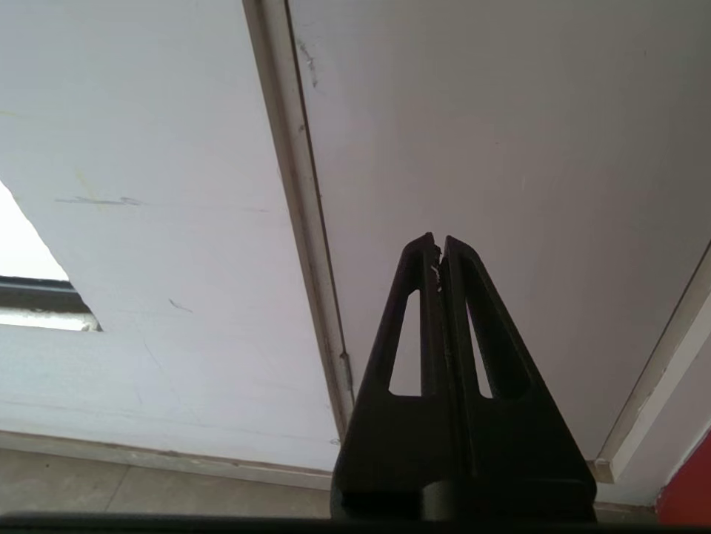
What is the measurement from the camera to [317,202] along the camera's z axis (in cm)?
64.8

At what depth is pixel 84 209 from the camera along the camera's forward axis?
0.696 m

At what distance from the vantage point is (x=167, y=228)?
688 mm

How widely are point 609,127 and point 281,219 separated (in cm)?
40.5

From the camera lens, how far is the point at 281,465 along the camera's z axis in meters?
1.156

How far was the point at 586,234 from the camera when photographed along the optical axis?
59.5 centimetres

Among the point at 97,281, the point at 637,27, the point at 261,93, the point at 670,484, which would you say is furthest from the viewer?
the point at 670,484

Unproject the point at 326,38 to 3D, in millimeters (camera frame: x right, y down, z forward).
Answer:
(-30, -236, 502)

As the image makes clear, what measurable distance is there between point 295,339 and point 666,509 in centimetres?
79.8

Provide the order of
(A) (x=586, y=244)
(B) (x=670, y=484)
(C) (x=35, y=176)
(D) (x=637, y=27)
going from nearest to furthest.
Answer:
1. (D) (x=637, y=27)
2. (A) (x=586, y=244)
3. (C) (x=35, y=176)
4. (B) (x=670, y=484)

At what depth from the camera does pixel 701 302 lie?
0.627 metres

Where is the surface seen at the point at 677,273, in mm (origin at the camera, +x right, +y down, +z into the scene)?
(430, 8, 608)

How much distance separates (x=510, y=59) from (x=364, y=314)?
0.441m

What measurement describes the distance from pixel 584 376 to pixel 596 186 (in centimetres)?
37.6

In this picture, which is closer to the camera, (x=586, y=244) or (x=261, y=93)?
(x=261, y=93)

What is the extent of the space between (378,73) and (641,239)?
15.20 inches

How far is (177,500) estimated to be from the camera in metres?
1.194

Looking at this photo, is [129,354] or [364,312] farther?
[129,354]

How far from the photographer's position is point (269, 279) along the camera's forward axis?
72.1cm

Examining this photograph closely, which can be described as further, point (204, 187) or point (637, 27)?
point (204, 187)

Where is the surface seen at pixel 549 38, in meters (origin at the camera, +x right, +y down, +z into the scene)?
(0.190, -0.223, 0.457)

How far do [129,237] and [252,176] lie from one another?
0.238 meters

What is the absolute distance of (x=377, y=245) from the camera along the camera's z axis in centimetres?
67.7
